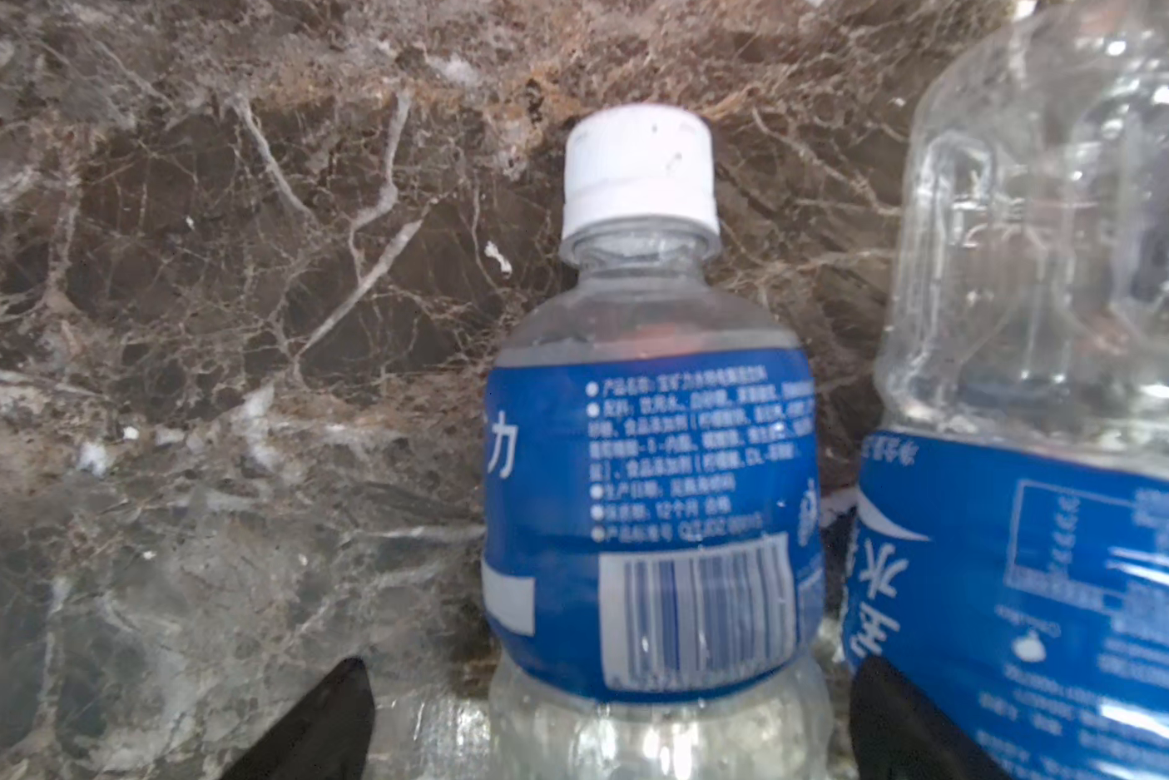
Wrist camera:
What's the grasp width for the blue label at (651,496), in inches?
2.1 in.
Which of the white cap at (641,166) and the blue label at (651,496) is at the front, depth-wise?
The blue label.
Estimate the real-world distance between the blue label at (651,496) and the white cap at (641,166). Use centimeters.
5.6 cm.
